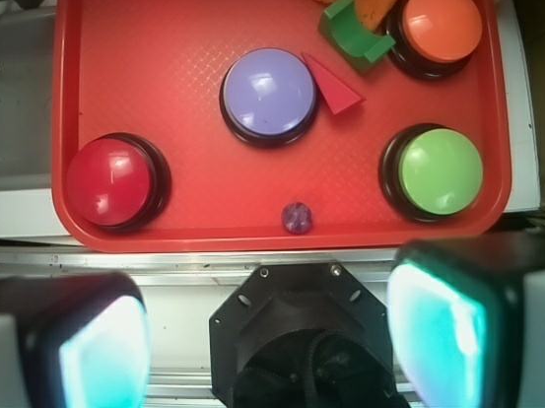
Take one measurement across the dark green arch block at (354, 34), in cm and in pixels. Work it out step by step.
Physical span ≈ 6.3 cm
Edge pixels: (327, 7), (380, 60)
Span in pixels = √((380 - 327)² + (60 - 7)²) = 75 px
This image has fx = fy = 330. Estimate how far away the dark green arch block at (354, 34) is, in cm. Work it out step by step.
Distance = focal length × physical span / span in pixels = 330 × 6.3 / 75 = 27.7 cm
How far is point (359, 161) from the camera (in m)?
0.296
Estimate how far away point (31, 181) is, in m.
0.301
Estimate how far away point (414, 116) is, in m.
0.299
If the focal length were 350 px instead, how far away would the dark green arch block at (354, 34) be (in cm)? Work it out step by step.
Distance = focal length × physical span / span in pixels = 350 × 6.3 / 75 = 29.4 cm
